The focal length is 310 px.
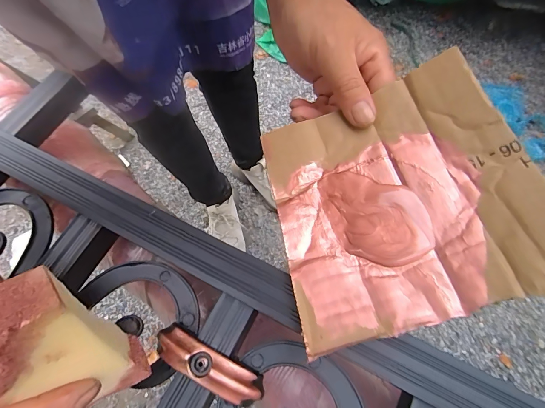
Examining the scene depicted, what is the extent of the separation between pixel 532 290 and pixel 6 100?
0.507 m

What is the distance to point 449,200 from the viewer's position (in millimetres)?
186

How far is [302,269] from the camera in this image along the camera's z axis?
19.8cm

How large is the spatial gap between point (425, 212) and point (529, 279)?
0.203ft

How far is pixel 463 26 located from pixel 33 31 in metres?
1.201

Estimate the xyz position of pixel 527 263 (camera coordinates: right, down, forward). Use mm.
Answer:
(133, 31, 155)

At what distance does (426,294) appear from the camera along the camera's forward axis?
0.566 feet

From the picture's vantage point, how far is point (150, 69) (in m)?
0.426

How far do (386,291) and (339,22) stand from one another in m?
0.181

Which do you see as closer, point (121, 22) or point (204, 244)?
point (204, 244)

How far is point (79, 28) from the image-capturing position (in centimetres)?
34.3

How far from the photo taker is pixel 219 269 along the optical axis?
223 mm

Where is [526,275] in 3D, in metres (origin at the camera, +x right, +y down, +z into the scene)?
(0.131, 0.037, 0.154)

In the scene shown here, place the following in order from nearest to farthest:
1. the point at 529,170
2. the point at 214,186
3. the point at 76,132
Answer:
the point at 529,170, the point at 76,132, the point at 214,186

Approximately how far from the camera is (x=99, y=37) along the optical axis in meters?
0.358

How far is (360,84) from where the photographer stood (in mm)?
212

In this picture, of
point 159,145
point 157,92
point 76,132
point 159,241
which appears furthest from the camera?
point 159,145

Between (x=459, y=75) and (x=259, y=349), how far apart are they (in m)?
0.224

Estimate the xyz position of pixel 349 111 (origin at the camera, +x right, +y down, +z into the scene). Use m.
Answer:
(0.054, -0.064, 0.214)

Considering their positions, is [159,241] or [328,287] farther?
[159,241]

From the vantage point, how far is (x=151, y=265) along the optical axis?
0.245 metres

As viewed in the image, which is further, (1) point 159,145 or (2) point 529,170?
(1) point 159,145

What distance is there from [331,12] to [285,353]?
0.237 m
